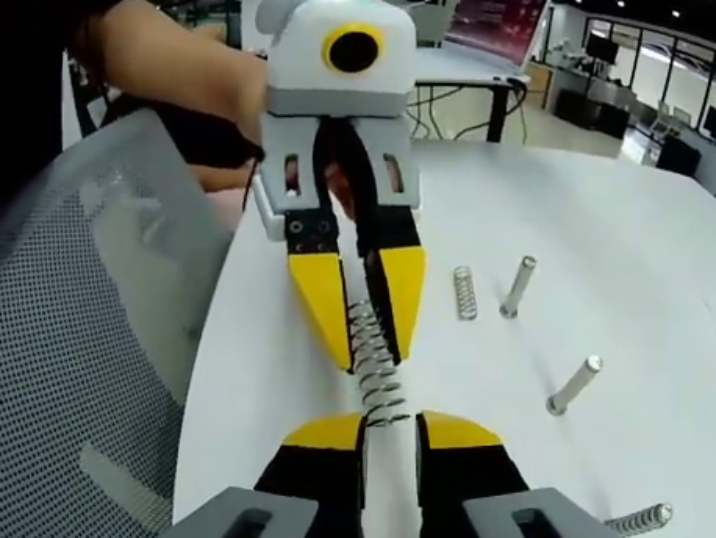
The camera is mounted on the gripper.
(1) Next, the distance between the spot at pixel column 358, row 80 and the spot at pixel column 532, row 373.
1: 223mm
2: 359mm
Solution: 1
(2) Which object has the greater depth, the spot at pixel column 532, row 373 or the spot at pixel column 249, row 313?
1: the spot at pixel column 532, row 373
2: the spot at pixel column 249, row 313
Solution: 2
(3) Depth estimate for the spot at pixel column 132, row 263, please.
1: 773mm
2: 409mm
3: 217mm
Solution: 3
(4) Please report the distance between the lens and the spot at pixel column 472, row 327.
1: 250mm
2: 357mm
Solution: 1
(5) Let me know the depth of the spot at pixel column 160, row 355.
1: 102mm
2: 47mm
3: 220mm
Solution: 3
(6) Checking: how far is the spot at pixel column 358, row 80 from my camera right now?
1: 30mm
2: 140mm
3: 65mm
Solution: 2
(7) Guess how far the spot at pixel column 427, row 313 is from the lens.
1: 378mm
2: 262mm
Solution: 2
